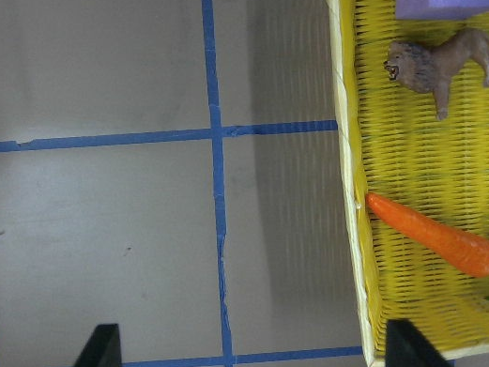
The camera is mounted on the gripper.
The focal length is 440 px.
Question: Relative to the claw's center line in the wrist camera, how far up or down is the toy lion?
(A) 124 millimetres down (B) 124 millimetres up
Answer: B

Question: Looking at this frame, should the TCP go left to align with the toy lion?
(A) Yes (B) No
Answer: B

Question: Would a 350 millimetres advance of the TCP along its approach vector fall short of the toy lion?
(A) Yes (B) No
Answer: B

